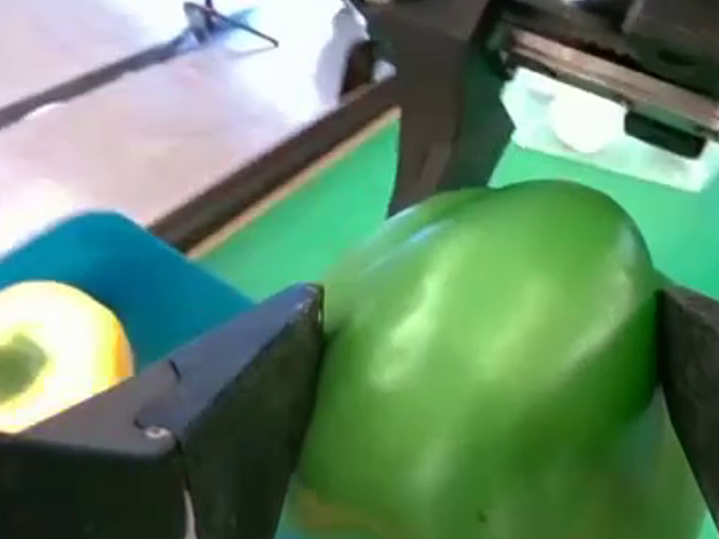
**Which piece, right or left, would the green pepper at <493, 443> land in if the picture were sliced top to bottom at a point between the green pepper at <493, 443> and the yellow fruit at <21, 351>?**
right

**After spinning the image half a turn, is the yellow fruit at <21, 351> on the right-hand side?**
yes

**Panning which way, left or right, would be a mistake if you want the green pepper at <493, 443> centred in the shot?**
left

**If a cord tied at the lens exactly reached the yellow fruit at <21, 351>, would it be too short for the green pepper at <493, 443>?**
no

